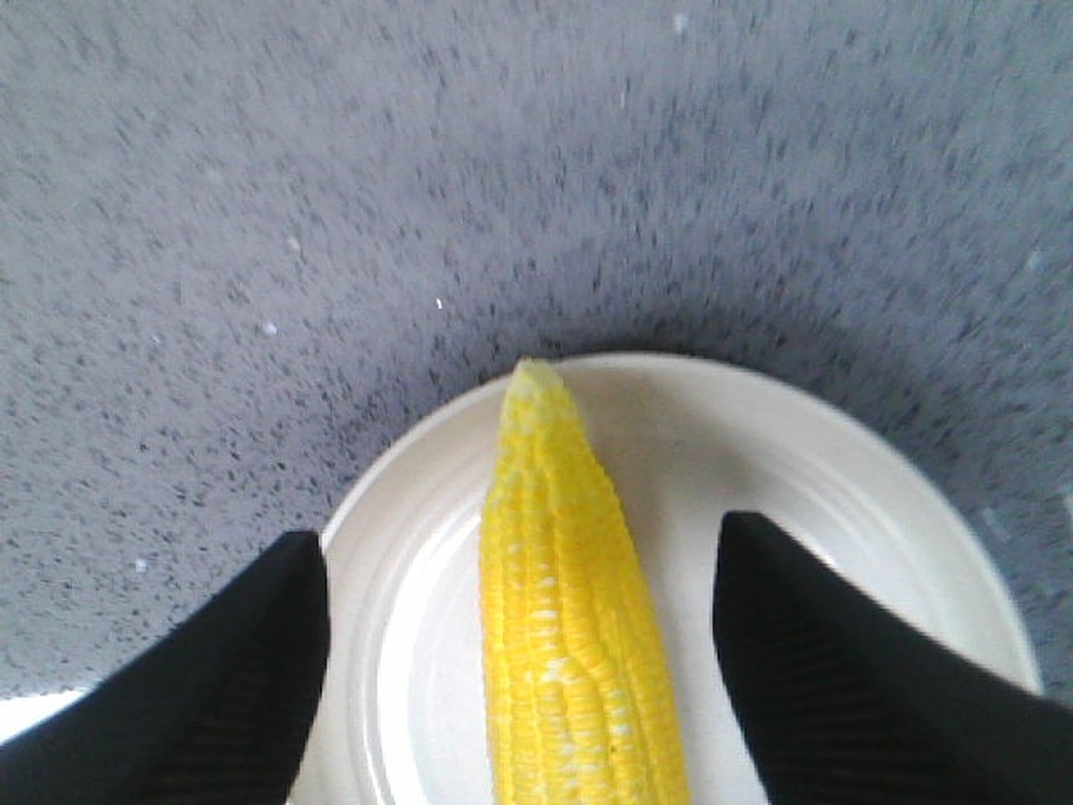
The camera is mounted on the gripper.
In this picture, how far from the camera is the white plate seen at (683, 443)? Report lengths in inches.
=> Roughly 9.1 in.
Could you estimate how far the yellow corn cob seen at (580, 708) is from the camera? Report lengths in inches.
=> I'd say 7.5 in.
